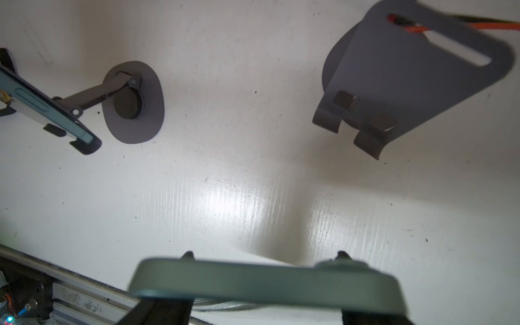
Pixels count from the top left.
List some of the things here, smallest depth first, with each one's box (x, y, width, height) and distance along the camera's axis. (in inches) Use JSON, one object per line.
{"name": "gray metal phone stand", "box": [313, 0, 201, 159], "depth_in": 3.9}
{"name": "gray metal phone stand", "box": [53, 61, 111, 83], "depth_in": 7.6}

